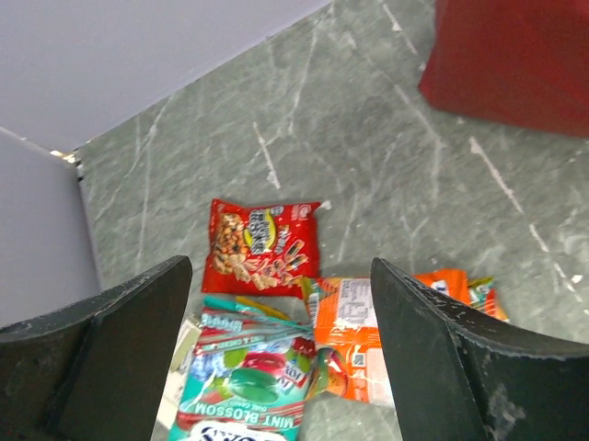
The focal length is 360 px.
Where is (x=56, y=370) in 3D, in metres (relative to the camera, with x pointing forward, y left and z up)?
(0.067, 0.045, -0.028)

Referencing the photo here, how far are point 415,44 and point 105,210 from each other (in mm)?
482

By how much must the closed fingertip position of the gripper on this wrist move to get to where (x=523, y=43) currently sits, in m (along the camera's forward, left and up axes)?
(0.084, -0.149, 0.136)

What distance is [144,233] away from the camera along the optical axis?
494mm

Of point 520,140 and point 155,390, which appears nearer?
point 155,390

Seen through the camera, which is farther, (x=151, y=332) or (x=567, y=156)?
(x=567, y=156)

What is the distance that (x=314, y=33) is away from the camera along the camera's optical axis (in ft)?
1.625

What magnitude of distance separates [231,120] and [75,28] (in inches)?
8.14

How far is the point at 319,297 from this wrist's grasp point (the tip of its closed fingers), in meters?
0.230

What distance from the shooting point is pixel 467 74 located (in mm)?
311

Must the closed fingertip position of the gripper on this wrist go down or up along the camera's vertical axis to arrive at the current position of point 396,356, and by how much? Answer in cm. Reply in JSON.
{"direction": "down", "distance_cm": 2.2}

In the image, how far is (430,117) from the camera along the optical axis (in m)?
0.420

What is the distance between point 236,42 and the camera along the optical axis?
516 millimetres

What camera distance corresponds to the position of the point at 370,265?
39.8cm

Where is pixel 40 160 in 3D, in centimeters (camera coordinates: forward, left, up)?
(54.0, 38.3, 9.5)

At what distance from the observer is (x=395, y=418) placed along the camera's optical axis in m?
0.355

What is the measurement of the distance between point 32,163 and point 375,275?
0.575 m

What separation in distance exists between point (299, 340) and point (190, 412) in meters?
0.124

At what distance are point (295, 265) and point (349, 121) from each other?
193 millimetres

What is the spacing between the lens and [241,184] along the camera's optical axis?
470 mm

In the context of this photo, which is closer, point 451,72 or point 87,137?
point 451,72

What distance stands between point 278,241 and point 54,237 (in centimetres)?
32.8

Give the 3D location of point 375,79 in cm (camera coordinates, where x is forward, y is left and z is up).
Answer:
(45.2, -10.4, 18.1)

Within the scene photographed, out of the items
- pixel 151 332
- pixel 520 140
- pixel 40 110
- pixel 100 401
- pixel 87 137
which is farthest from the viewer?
pixel 87 137

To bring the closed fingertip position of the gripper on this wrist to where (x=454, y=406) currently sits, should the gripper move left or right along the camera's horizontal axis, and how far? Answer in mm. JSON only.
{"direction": "right", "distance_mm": 30}

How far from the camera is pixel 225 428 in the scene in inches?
13.65

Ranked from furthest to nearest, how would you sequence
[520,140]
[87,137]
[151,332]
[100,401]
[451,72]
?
[87,137] > [520,140] > [451,72] > [151,332] > [100,401]
